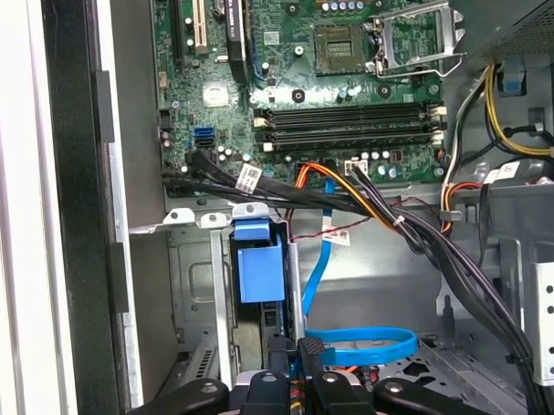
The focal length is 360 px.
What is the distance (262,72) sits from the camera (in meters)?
0.310

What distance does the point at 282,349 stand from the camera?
150mm

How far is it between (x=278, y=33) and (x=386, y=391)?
29.3 cm

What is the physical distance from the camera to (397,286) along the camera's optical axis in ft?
1.099

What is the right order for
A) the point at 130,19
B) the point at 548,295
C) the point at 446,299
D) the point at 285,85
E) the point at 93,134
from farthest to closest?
the point at 285,85 > the point at 446,299 > the point at 130,19 > the point at 548,295 > the point at 93,134

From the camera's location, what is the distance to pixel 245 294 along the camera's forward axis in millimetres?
171

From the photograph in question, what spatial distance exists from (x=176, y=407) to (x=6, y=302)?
1.047 ft

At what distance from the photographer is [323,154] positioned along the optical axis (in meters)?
0.308

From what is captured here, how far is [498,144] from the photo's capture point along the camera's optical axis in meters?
0.294

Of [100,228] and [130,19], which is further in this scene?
[130,19]

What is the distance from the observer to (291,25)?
31.4 centimetres

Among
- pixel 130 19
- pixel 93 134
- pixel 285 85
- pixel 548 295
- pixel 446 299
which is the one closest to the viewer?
pixel 93 134

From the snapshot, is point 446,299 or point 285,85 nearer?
point 446,299

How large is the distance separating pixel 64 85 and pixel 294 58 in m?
0.207

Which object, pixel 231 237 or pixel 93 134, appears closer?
pixel 93 134

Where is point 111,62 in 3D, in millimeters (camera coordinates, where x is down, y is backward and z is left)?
(-65, -160, 74)

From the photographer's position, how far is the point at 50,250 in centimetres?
32.5

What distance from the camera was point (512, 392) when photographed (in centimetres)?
24.3

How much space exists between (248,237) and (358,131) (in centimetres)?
17.7

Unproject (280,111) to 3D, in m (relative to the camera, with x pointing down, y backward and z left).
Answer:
(-0.080, -0.307, -0.003)

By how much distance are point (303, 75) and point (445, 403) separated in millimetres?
274

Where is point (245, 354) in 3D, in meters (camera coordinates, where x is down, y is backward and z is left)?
(0.073, -0.177, 0.016)
